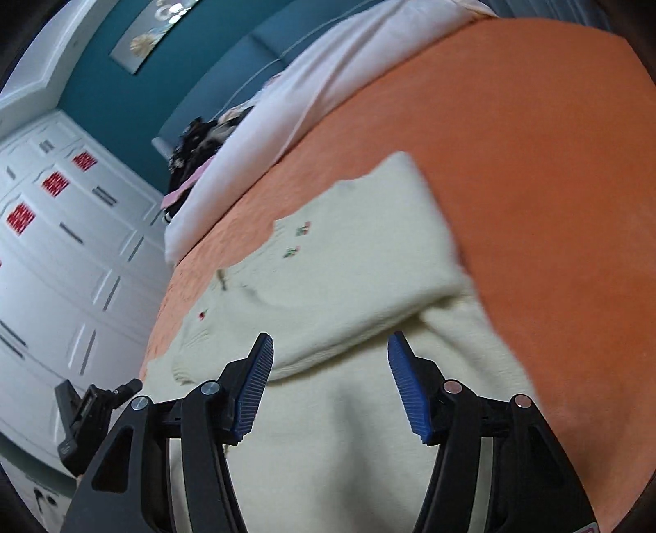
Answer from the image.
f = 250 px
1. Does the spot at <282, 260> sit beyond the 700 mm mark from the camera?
no
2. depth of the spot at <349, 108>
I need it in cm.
approximately 54.8 cm
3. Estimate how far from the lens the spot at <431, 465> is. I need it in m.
approximately 0.093 m
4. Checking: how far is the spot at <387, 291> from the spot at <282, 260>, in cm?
approximately 17.1 cm
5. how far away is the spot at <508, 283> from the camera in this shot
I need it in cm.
approximately 12.6 cm
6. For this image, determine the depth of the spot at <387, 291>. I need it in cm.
approximately 16.5 cm
